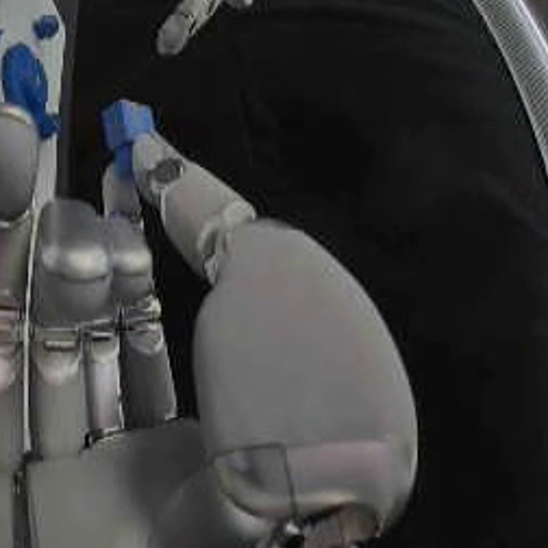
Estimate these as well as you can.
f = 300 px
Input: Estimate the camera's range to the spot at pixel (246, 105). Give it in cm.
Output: 77.4
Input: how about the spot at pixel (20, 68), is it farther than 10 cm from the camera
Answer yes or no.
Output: yes
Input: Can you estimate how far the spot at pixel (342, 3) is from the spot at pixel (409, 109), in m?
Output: 0.407
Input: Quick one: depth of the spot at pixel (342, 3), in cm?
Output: 93.7
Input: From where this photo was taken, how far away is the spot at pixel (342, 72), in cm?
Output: 86.5
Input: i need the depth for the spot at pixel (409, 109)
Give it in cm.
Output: 90.1
